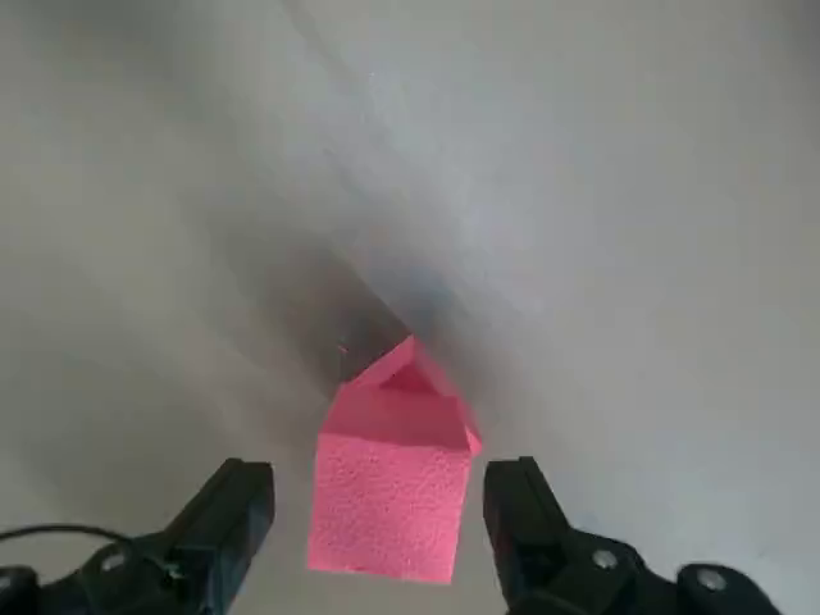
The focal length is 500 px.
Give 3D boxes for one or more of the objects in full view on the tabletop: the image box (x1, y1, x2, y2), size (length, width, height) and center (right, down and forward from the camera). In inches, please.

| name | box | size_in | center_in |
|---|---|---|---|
| pink foam block | [308, 338, 480, 583] | [2.8, 2.5, 4.9] | [-0.2, 2.4, 9.8] |

